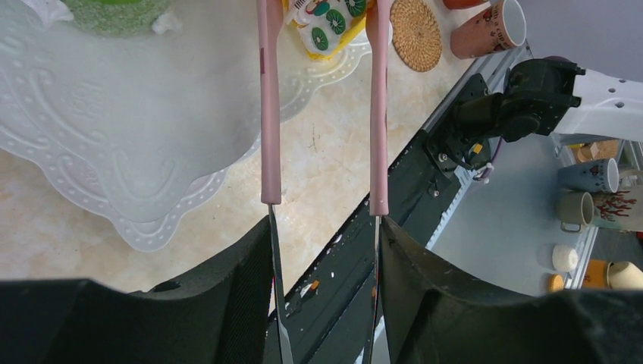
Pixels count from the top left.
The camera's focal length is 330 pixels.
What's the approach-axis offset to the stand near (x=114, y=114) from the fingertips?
0.027 meters

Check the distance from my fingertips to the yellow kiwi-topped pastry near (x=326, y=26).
0.096 meters

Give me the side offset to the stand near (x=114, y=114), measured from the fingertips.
0.089 meters to the left

